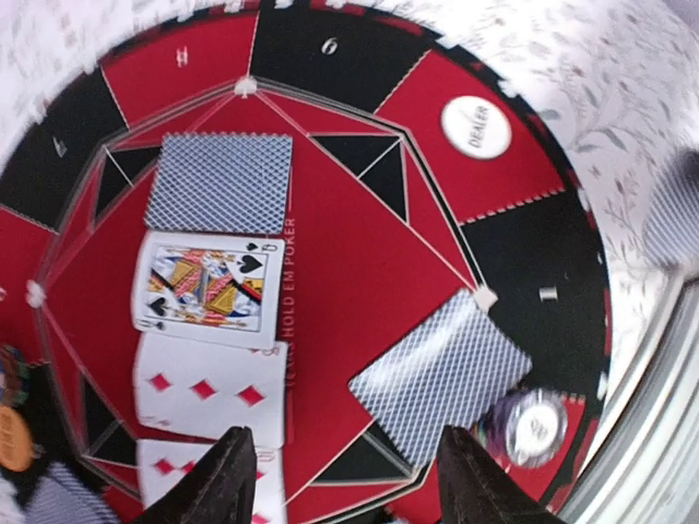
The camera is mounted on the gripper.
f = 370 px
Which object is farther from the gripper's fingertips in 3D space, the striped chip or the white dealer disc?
the white dealer disc
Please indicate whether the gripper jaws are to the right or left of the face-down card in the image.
left
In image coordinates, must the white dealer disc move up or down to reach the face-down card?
down
